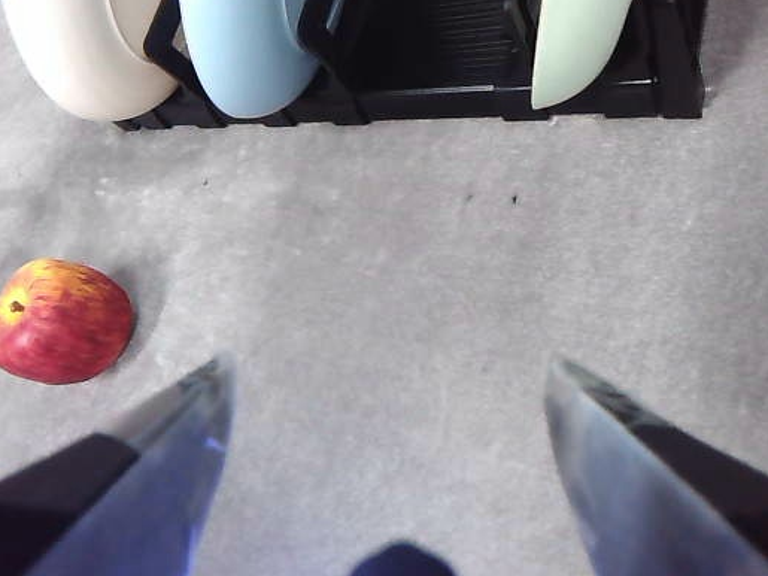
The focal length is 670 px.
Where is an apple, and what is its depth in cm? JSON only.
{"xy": [57, 321], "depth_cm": 37.3}
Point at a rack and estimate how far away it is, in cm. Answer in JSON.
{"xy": [449, 33], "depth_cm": 38.4}
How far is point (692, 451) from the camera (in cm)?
9.3
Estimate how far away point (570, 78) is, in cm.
25.2
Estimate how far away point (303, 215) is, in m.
0.389
